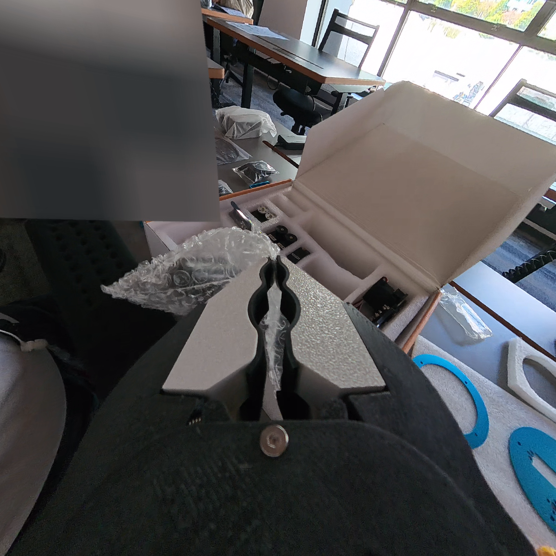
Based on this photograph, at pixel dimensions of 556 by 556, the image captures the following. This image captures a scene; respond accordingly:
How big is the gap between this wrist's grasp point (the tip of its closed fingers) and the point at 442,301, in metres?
0.443

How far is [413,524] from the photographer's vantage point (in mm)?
40

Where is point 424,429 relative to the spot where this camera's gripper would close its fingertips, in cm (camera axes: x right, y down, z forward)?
(3.6, 4.9, -9.8)

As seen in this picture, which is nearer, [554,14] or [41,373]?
[41,373]

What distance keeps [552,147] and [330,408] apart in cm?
62.3

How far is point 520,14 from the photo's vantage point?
6.809ft

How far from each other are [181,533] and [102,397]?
0.261m

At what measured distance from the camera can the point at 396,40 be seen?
2721 millimetres

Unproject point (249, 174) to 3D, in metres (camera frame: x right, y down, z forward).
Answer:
(-0.069, -0.254, 0.573)

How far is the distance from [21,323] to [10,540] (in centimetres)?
26.4

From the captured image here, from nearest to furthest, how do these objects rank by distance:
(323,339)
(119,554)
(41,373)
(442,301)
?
(119,554) < (323,339) < (41,373) < (442,301)

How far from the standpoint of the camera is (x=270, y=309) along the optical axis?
150 mm

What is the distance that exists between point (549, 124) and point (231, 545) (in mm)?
2256

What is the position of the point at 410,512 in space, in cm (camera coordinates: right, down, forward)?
(2.3, 4.1, 4.1)

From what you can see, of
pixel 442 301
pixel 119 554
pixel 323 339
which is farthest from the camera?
pixel 442 301

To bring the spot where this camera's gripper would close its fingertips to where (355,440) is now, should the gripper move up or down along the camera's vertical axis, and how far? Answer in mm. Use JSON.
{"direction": "down", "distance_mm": 48}

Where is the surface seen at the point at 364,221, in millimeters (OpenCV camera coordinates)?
(153, -100, 414)

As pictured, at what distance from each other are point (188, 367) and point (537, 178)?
24.95 inches

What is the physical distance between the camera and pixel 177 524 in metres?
0.040

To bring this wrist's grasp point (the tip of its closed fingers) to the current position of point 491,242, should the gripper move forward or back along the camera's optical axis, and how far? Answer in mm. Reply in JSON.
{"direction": "forward", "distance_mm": 156}

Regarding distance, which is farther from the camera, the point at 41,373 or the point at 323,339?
the point at 41,373

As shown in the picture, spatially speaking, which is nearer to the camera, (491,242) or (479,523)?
(479,523)

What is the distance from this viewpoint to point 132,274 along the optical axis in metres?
0.162

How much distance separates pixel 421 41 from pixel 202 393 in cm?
405.0

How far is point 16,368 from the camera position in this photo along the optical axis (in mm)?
252

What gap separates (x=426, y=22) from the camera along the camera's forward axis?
252.7 cm

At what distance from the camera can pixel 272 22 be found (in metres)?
3.367
